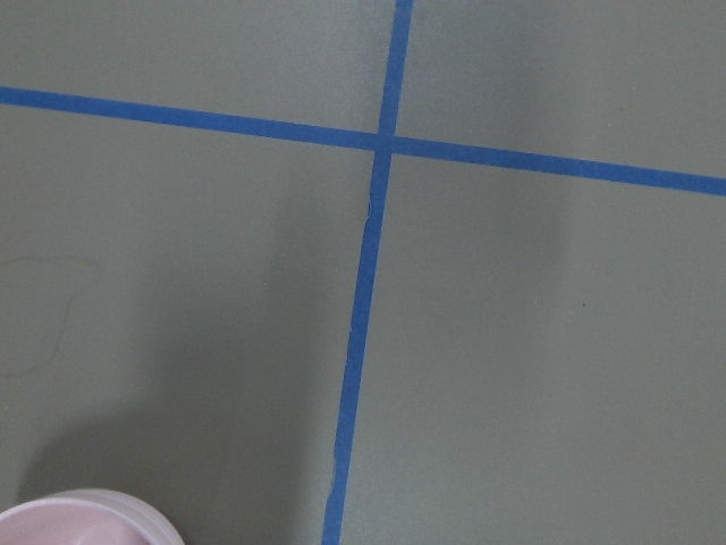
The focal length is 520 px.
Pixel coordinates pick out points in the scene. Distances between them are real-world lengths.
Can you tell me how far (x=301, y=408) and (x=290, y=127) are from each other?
0.533 feet

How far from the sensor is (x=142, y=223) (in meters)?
0.30

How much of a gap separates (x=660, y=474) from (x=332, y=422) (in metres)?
0.19

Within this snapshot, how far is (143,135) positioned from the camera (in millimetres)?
306

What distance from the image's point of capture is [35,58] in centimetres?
30.8

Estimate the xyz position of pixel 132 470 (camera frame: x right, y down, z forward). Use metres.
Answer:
(-0.133, 0.115, 0.300)

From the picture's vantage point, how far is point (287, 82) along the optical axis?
0.31 metres

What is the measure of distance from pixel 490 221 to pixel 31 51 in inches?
11.36

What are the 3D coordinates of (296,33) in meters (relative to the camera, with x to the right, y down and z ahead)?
(-0.039, -0.139, 0.307)

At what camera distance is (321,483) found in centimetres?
29.9

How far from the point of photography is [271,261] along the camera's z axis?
304mm

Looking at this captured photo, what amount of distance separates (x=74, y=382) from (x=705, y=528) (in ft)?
1.22

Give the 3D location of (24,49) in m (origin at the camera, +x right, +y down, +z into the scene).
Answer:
(-0.200, -0.131, 0.308)

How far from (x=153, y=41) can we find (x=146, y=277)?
0.456 feet

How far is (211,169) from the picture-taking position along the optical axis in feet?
1.00

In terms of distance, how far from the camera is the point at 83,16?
0.31 metres

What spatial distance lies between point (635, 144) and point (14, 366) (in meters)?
0.38

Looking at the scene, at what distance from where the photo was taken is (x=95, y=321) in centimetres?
30.3
